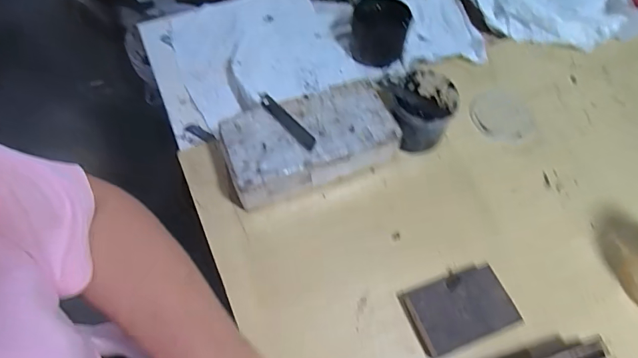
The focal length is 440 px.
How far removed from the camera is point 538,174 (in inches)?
22.54

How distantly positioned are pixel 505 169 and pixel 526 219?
73mm

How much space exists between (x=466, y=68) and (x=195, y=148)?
41.3 centimetres

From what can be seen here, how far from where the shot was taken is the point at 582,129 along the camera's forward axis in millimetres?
637

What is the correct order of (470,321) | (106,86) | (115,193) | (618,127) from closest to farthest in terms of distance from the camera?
1. (115,193)
2. (470,321)
3. (618,127)
4. (106,86)

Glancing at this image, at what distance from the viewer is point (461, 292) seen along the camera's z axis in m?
0.460

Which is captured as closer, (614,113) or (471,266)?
(471,266)

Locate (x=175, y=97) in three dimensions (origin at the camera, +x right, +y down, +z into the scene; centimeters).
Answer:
(-21.0, -11.9, 64.0)

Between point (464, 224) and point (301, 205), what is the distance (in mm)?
199

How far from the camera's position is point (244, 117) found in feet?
1.699

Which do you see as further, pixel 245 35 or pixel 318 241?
pixel 245 35

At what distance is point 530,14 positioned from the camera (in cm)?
67.5

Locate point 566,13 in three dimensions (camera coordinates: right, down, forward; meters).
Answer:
(0.370, -0.247, 0.657)

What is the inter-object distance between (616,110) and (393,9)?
1.171 ft

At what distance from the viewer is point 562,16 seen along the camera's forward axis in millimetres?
659

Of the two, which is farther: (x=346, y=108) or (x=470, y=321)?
(x=346, y=108)

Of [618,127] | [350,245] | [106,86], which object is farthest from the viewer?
[106,86]

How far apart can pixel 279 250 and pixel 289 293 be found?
0.053m

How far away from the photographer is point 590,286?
49.4 cm

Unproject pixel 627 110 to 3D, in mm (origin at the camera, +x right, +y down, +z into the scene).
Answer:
(446, -99, 635)

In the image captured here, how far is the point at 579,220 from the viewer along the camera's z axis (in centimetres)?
53.8

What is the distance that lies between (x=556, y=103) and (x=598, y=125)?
6.4 centimetres

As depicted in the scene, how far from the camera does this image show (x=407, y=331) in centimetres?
46.1
